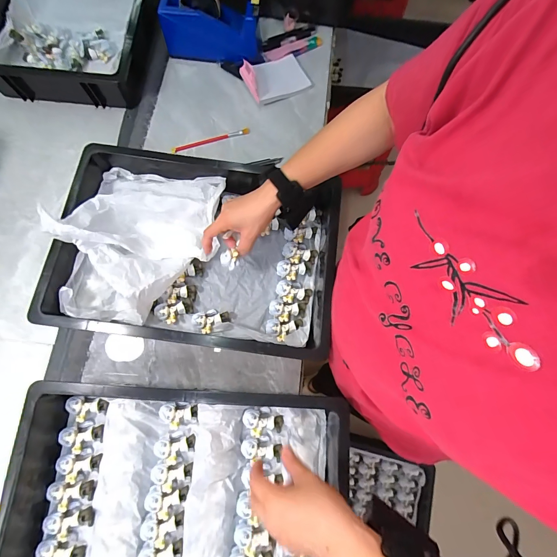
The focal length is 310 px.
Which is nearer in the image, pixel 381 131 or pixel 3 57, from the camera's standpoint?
pixel 381 131

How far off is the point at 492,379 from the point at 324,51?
0.733 meters

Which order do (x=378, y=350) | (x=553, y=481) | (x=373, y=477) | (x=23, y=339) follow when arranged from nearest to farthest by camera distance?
(x=553, y=481) → (x=378, y=350) → (x=23, y=339) → (x=373, y=477)

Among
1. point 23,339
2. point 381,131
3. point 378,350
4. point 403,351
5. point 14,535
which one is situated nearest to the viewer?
point 403,351

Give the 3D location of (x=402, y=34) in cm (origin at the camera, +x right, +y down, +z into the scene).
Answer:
(31.7, -62.7, 77.4)

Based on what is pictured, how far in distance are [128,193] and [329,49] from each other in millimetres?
541

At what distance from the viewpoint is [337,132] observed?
394 millimetres

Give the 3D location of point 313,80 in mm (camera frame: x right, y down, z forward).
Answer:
(75, -424, 646)

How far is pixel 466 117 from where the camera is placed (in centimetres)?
20.6

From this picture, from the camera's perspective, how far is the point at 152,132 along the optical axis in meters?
0.619

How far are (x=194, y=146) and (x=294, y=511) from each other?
611 millimetres

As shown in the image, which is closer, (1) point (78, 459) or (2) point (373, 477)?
(1) point (78, 459)

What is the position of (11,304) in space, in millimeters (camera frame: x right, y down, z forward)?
(-475, 45, 540)

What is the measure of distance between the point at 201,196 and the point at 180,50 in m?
0.349

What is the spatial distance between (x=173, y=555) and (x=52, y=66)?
0.898 meters

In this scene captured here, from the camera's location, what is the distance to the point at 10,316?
536 mm

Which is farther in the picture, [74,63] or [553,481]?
[74,63]

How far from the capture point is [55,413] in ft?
1.561

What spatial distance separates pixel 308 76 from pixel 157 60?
1.034 feet

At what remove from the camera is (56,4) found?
24.94 inches

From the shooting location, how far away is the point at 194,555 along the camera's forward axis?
434mm

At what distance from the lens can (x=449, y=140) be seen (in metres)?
0.218

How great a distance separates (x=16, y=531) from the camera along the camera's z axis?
17.58 inches
